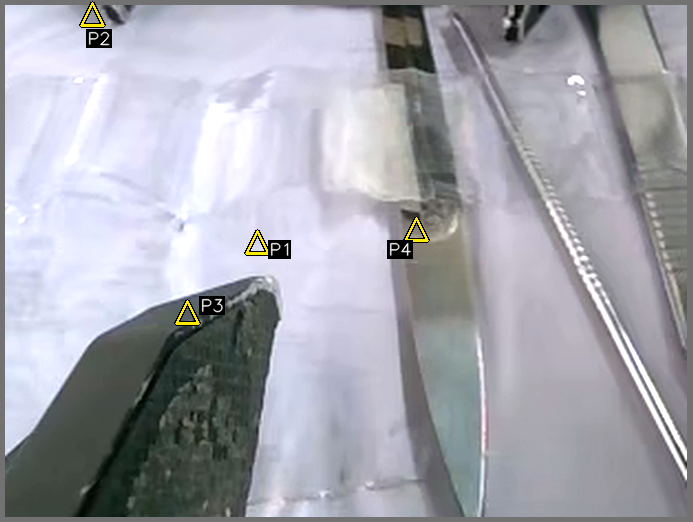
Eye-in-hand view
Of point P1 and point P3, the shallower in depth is point P3.
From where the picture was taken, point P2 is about 17 cm away.
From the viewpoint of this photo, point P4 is 12 cm away.
